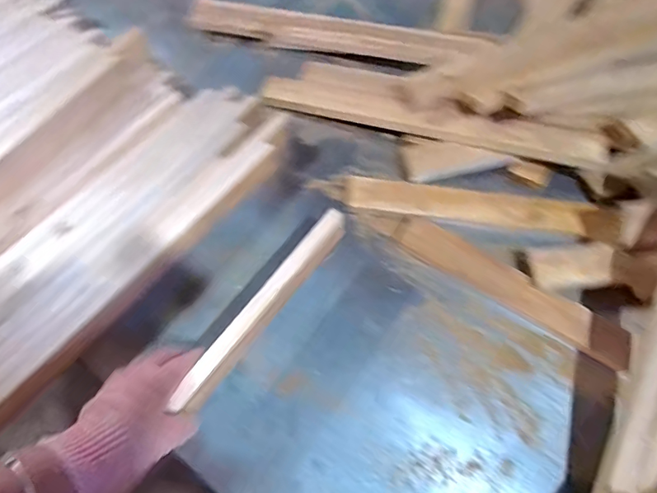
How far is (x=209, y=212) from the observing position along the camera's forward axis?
0.630 metres

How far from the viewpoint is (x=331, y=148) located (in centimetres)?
72.7

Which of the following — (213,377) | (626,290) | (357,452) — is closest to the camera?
(213,377)

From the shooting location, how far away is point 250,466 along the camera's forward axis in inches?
21.36

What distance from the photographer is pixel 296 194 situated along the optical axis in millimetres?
703

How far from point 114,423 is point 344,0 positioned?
820 mm

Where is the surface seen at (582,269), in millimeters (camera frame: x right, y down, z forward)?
(333, 30, 612)

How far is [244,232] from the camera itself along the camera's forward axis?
0.660 meters

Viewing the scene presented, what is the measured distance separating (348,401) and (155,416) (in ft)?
0.784

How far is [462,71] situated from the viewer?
2.290 ft

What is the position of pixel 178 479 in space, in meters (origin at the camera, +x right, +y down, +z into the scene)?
(-0.371, 0.576, 1.155)

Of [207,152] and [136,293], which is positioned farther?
[207,152]

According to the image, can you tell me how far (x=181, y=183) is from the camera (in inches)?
25.16

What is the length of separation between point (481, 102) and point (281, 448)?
0.543 metres

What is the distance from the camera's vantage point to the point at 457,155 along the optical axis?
696 millimetres

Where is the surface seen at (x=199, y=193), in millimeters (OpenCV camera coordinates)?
(-174, -72, 634)

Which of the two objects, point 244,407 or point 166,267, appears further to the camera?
point 166,267

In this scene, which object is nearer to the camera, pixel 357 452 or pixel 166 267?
pixel 357 452

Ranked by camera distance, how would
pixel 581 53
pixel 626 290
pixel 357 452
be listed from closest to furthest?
pixel 357 452
pixel 626 290
pixel 581 53

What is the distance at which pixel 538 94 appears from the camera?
0.662 m

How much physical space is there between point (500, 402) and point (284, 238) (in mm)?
354

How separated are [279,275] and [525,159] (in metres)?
0.410

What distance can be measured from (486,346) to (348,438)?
0.207 meters
